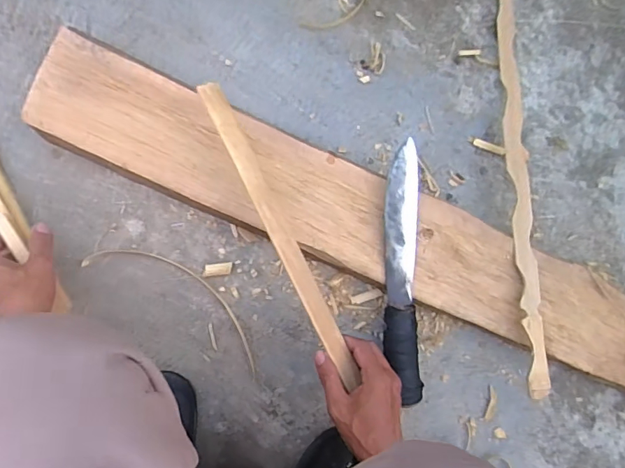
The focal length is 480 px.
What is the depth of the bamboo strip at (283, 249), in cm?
49.0
